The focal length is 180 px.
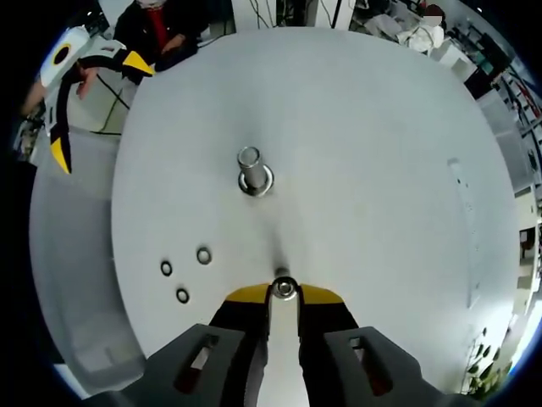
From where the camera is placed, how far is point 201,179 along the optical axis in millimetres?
195

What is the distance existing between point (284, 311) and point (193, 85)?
361mm

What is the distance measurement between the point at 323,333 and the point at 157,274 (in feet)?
0.660

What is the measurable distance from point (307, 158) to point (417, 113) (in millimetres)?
250

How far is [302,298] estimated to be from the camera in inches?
3.55

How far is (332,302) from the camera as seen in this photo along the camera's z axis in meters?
0.084

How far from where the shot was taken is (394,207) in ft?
0.605

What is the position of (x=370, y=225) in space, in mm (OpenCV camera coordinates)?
(104, 19, 181)

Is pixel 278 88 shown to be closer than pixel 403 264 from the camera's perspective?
No

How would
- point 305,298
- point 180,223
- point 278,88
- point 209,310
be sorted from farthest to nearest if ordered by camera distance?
point 278,88, point 180,223, point 209,310, point 305,298

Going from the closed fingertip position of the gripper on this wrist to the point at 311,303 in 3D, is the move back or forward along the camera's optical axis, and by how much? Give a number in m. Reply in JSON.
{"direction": "back", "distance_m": 0.041}

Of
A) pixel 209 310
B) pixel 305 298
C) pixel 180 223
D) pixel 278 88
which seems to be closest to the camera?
pixel 305 298

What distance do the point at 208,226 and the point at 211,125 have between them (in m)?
0.133

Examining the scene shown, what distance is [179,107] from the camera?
0.222 m

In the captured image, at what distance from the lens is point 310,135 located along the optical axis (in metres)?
0.204

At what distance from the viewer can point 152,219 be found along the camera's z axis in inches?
7.35

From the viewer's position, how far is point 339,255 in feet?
0.575

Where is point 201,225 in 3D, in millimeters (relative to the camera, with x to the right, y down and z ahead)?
(-82, 20, 184)

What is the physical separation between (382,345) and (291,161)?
18.7 centimetres

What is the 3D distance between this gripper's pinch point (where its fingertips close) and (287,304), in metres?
0.056

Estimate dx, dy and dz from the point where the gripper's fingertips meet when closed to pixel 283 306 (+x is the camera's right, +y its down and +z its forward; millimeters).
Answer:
(2, 40, 40)

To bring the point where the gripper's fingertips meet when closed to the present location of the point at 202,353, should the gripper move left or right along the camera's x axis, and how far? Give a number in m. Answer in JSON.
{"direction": "left", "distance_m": 0.032}

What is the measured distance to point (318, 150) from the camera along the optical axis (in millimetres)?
200

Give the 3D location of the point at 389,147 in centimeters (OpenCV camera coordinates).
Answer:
(15.3, -8.3, 20.1)

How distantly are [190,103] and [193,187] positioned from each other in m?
0.147

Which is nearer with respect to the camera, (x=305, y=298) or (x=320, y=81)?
(x=305, y=298)
